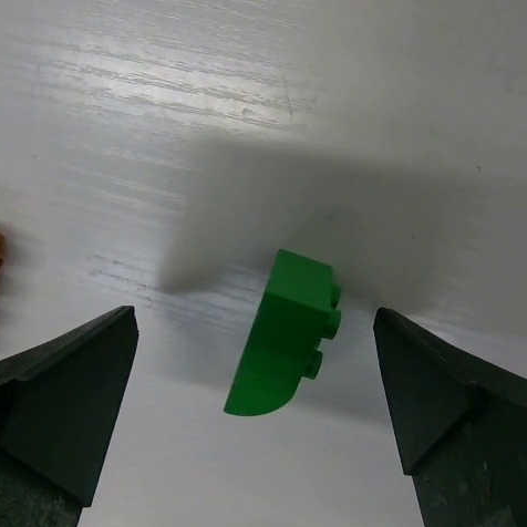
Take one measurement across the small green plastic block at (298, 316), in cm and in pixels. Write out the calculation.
Physical size ≈ 5.3 cm
Endpoints: (265, 413), (317, 262)
Size in pixels = √((317 − 265)² + (413 − 262)²) = 160 px
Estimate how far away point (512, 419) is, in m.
0.065
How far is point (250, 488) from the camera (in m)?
0.194
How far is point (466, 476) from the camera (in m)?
0.079
